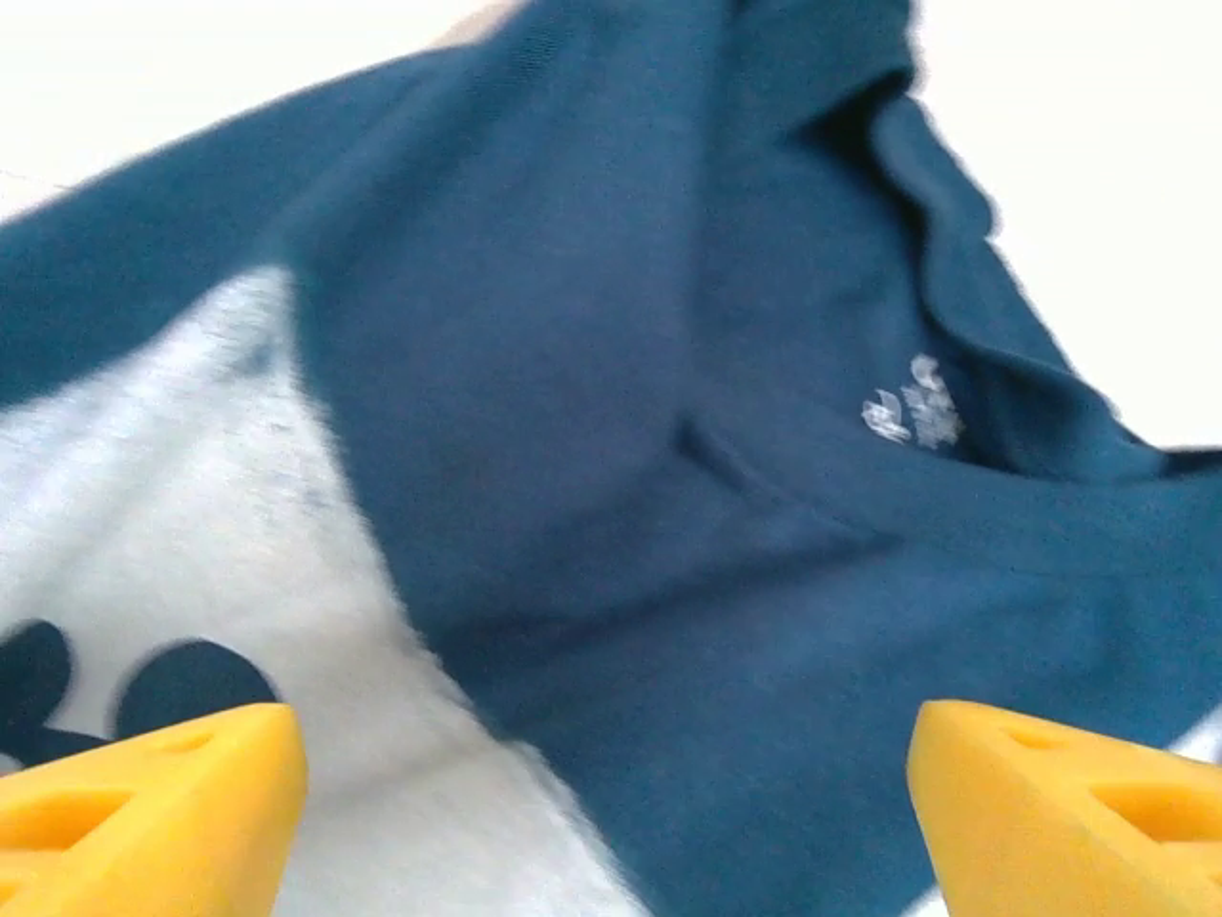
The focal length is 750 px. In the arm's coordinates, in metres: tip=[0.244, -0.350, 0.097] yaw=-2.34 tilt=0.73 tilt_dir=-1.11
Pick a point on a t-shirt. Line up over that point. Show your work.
T-shirt: pixel (562, 402)
Where the gripper would land: (513, 702)
Gap right in the image ≈ 0.009 m
Gap up in the image ≈ 0.064 m
Image right, in the arm's axes = (cos(yaw), sin(yaw)) = (cos(-2.34), sin(-2.34)) = (-0.696, -0.718)
Image up, in the arm's axes = (-sin(yaw), cos(yaw)) = (0.718, -0.696)
Move = gap right * image right + gap up * image up = 0.009 * (-0.696, -0.718) + 0.064 * (0.718, -0.696) = (0.040, -0.051) m
New position = tip + move = (0.244, -0.350) + (0.040, -0.051) = (0.284, -0.401) m
Distance to move = sqrt(0.040^2 + (-0.051)^2) = 0.065 m
Lined up before the move (within 0.02 m)? 0.065 >= 0.02, so no
